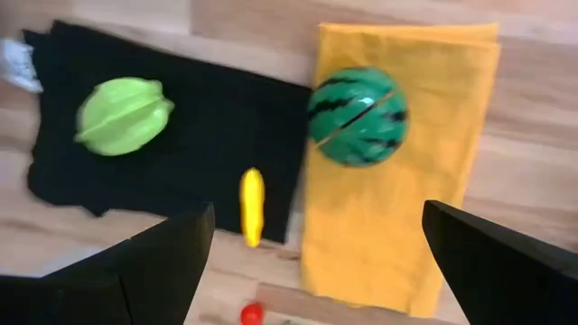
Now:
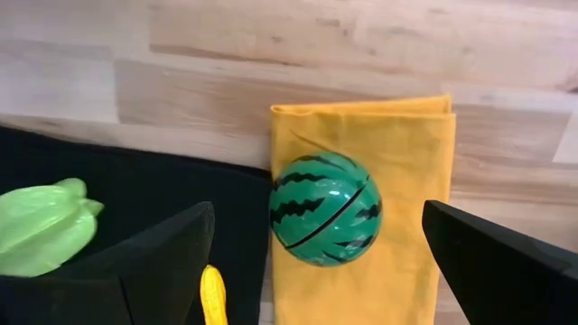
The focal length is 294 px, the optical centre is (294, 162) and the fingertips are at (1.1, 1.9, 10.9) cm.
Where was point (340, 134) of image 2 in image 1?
[380, 56]
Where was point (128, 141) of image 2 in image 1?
[195, 52]
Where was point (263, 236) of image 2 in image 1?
[299, 148]
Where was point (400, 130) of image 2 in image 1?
[439, 56]
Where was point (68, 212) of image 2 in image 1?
[146, 103]
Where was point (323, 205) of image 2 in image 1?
[352, 104]
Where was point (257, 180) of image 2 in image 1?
[300, 92]
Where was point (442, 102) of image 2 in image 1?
[488, 31]
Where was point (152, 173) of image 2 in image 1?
[213, 80]
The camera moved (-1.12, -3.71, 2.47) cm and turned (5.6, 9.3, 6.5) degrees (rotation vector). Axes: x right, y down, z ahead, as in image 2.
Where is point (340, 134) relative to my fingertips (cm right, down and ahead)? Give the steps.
Match in image 1: (380, 56)
Lens distortion: small
Without the rotation = (380, 56) rotated by (-5.6, -9.3, -6.5) degrees = (318, 84)
Parallax in y = 84 − 134 = -50 px
Pixels from centre = 84 − 162 = -78 px
Depth = (focal length × move down − pixels from centre × move ahead) ÷ parallax = (294 × (-3.71) − (-78) × 2.47) ÷ (-50) = (-1090.74 − (-192.66)) ÷ (-50) = -898.08 ÷ (-50) = 18.0 cm
Right of the camera = (x − centre x) × depth ÷ focal length = (340 − 294) × 18.0 ÷ 294 = 2.8 cm
Down from the camera = (y − centre y) × depth ÷ focal length = (134 − 162) × 18.0 ÷ 294 = -1.7 cm
From the fingertips = (right, down, depth) − fingertips = (2.8, -1.7, 18.0) − (1.1, 1.9, 10.9) = (1.7, -3.6, 7.1) cm
Between the fingers? no
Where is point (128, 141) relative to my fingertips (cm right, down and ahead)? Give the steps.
Match in image 1: (195, 52)
Lens distortion: small
Without the rotation = (195, 52) rotated by (-5.6, -9.3, -6.5) degrees = (131, 92)
Parallax in y = 92 − 141 = -49 px
Pixels from centre = 92 − 162 = -70 px
Depth = (focal length × move down − pixels from centre × move ahead) ÷ parallax = (294 × (-3.71) − (-70) × 2.47) ÷ (-49) = (-1090.74 − (-172.9)) ÷ (-49) = -917.84 ÷ (-49) = 18.7 cm
Right of the camera ≈ -10.7 cm
Down from the camera ≈ -1.4 cm
From the fingertips = (right, down, depth) − fingertips = (-10.7, -1.4, 18.7) − (1.1, 1.9, 10.9) = (-11.8, -3.3, 7.8) cm
Between the fingers? no
